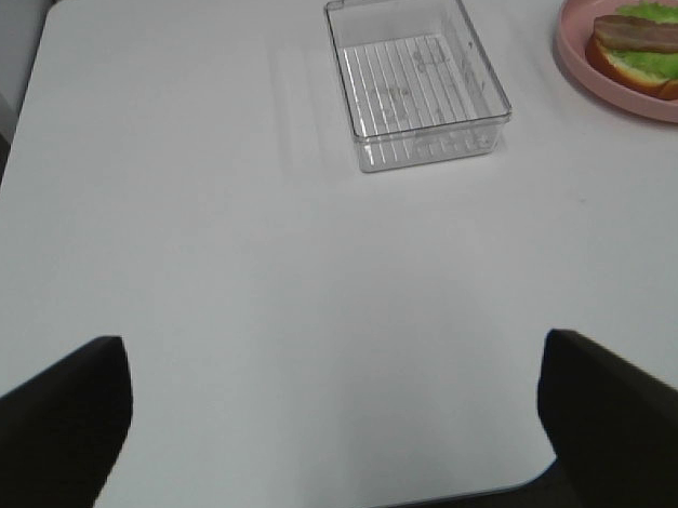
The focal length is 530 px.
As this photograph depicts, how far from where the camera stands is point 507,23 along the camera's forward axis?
0.57 meters

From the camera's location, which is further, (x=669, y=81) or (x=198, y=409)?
(x=669, y=81)

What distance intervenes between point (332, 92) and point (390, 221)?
0.17 metres

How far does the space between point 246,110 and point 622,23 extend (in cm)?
36.6

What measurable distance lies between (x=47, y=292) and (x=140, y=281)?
7.3cm

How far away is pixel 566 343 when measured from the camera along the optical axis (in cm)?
11.1

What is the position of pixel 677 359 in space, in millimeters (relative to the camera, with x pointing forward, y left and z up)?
(368, -227, -71)

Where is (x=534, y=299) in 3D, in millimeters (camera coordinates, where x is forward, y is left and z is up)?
(398, -144, -34)

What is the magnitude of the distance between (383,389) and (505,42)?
0.39 meters

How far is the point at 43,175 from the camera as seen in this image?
1.602 ft

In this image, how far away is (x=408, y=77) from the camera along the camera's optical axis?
53.3cm

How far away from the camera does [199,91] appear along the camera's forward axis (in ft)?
1.76

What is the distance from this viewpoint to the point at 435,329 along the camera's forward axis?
1.276 ft

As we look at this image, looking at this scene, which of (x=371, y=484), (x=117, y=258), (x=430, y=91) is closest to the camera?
(x=371, y=484)

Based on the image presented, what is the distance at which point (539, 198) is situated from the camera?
17.64 inches

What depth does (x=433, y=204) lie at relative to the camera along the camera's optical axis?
0.45 m

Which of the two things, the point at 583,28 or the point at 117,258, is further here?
the point at 583,28

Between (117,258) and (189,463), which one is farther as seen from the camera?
(117,258)

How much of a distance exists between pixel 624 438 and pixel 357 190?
1.248 feet

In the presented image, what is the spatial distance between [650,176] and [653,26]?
14.8 centimetres

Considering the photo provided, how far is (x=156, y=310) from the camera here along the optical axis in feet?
1.34

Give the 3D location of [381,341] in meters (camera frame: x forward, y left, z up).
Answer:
(0.386, -0.030, -0.062)

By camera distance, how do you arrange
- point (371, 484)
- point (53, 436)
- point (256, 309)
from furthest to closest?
1. point (256, 309)
2. point (371, 484)
3. point (53, 436)
